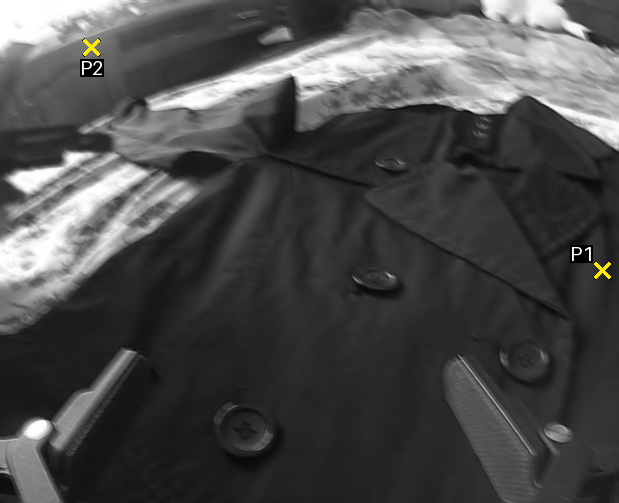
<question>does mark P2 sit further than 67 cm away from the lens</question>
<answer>Yes.</answer>
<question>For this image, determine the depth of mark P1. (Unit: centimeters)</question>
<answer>I'd say 16.8 cm.</answer>
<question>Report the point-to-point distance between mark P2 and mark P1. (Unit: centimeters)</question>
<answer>Best guess: 131.3 cm.</answer>
